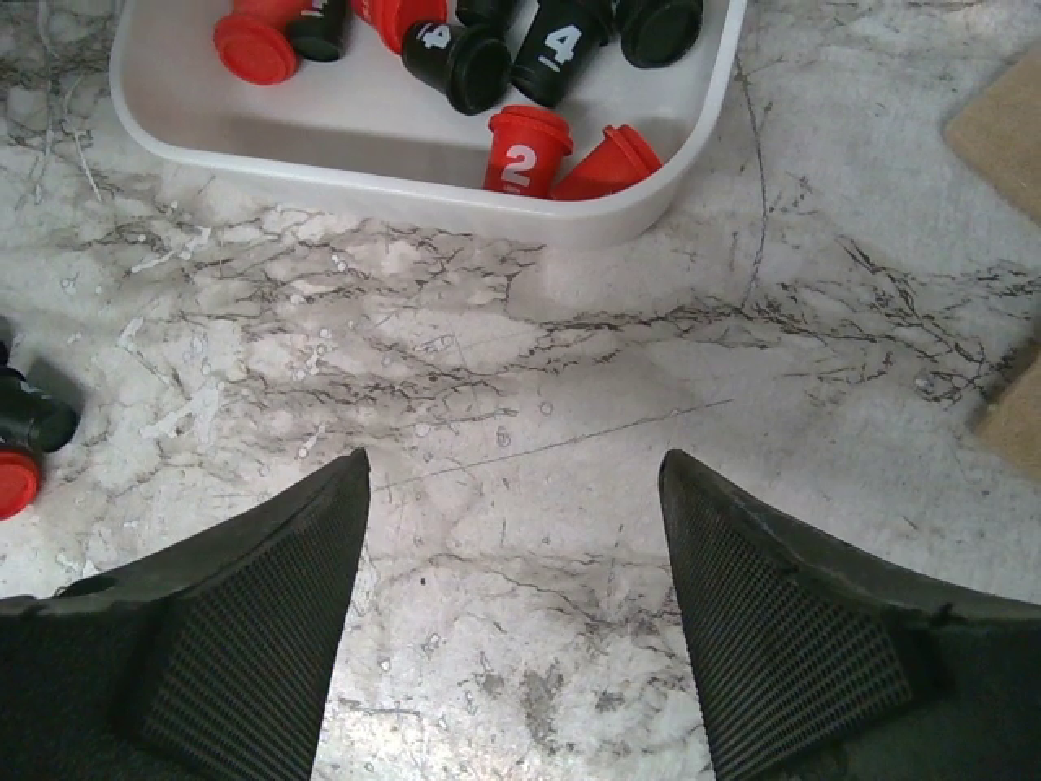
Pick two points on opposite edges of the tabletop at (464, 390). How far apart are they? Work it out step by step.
Actual size: about 39.9 cm
Endpoints: (82, 390), (980, 390)
Size in the image = 980 - 82 = 898 px
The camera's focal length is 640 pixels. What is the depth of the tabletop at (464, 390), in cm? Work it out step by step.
Depth = focal length * actual size / size in the image = 640 * 39.9 / 898 = 28.4 cm
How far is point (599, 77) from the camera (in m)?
0.28
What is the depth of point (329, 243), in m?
0.30
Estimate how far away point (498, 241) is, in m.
0.28
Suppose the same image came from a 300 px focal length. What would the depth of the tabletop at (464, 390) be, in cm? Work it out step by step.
Depth = focal length * actual size / size in the image = 300 * 39.9 / 898 = 13.3 cm
